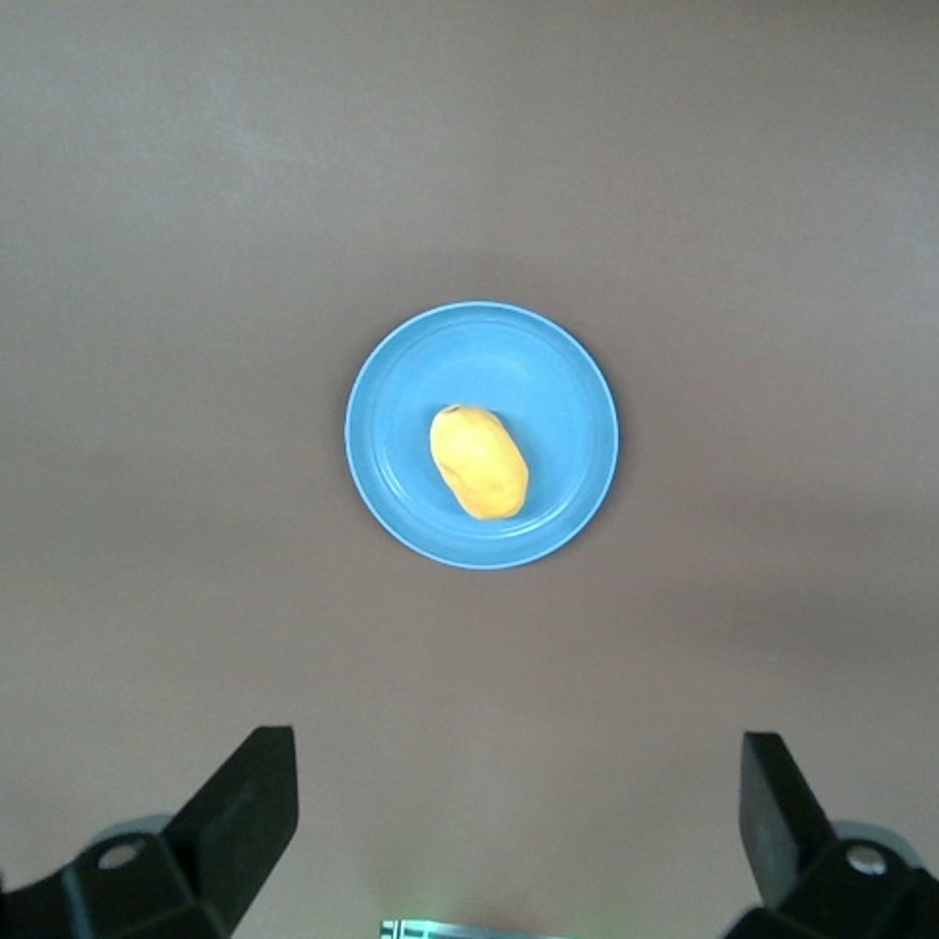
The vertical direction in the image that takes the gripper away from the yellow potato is down.
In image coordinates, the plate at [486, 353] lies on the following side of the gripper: left.
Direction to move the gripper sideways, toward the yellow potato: left.
